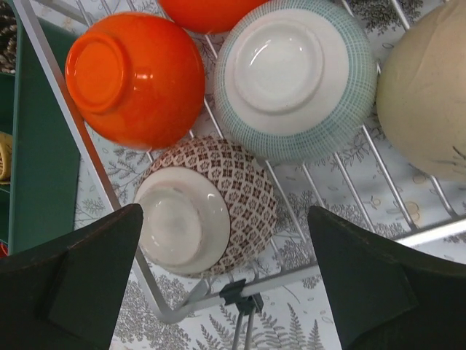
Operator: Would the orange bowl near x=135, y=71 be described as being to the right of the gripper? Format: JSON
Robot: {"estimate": false}
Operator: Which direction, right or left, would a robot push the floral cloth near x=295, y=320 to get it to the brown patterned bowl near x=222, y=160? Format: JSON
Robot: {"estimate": "left"}
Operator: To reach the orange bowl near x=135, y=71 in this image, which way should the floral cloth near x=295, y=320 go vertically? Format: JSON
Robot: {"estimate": "up"}
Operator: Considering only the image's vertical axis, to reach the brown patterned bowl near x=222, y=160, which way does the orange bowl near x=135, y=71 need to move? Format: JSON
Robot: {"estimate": "down"}
